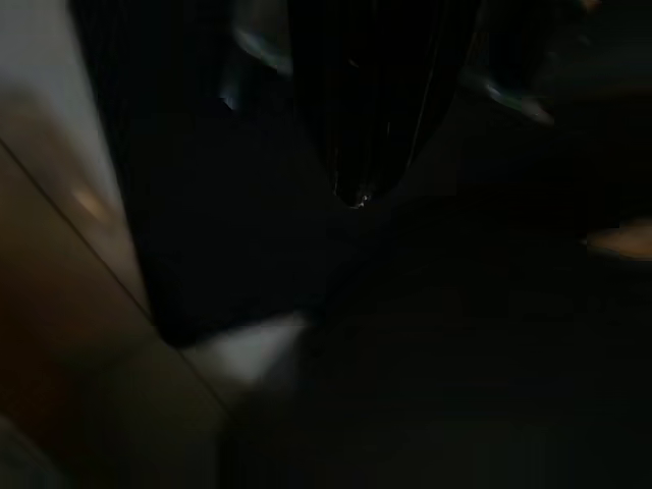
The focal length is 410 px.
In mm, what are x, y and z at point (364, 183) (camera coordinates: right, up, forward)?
(9, 17, 99)

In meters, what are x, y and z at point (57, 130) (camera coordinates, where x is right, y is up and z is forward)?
(-0.340, 0.153, 0.505)

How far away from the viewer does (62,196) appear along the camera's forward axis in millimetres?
533

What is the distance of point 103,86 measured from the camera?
1.669ft

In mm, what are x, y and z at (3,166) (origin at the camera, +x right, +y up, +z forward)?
(-405, 107, 501)

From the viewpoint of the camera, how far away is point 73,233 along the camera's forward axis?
560 mm

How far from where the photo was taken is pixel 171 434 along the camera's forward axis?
864 millimetres

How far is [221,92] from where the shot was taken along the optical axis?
0.539 m

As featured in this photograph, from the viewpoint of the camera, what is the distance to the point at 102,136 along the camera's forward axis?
527mm

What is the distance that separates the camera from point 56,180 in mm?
524

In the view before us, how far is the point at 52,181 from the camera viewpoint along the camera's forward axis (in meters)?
0.523

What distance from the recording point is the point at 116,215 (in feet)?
1.858
